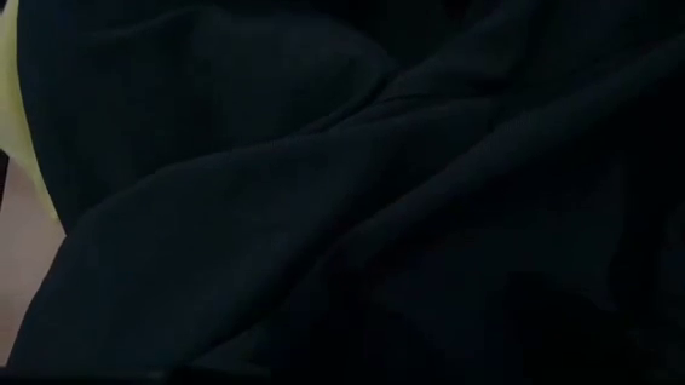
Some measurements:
The three-part move needed to put the fingertips on the yellow garment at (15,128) is 0.205 m to the left, 0.029 m up and 0.109 m forward.
